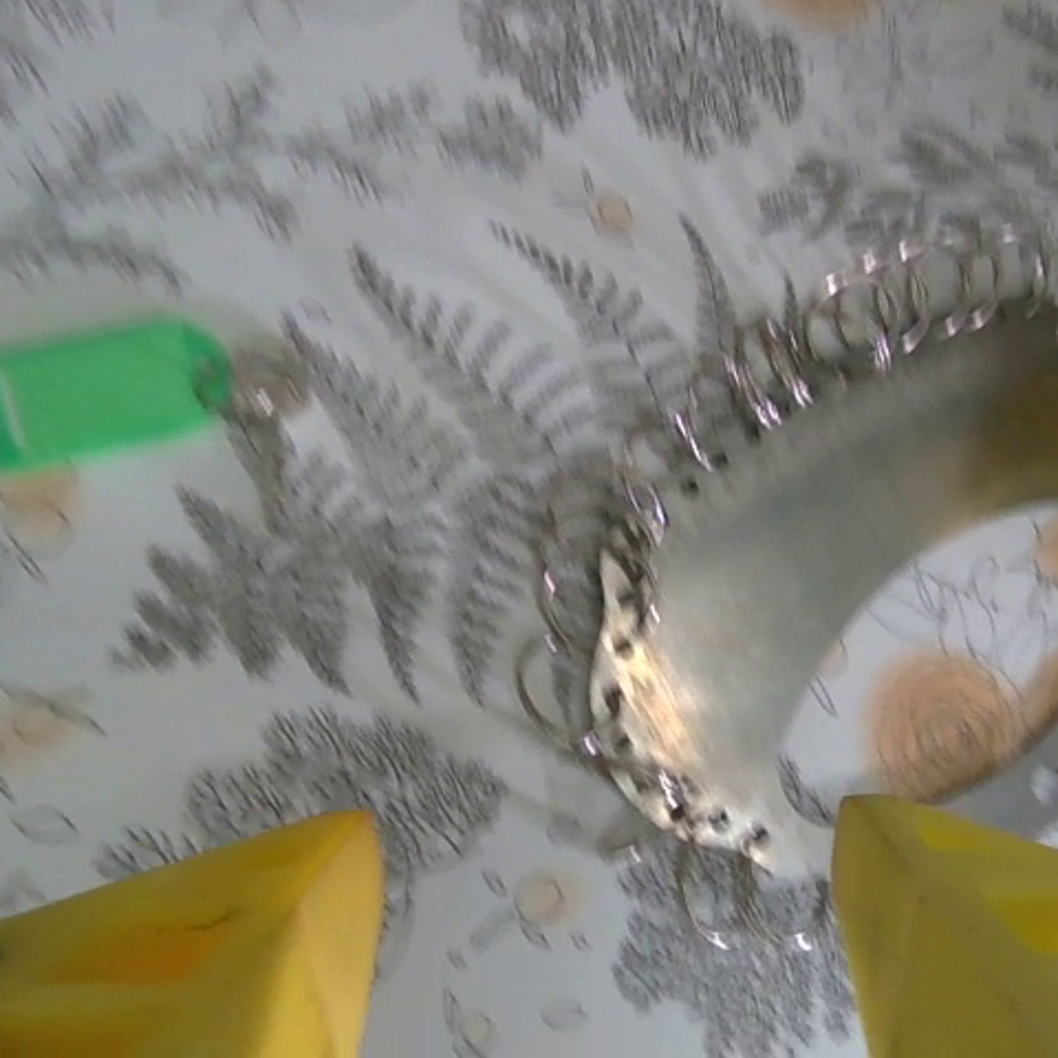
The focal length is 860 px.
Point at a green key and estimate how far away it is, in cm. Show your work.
Pixel: (62, 397)
Endpoints: (70, 333), (94, 454)
Span in pixels = √((94 - 70)² + (454 - 333)²) = 123 px
Real span ≈ 2.2 cm
Distance = focal length · real span / span in pixels = 860 · 2.2 / 123 = 15.4 cm
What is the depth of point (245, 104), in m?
0.169
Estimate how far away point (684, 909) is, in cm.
17.4
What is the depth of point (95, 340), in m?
0.153
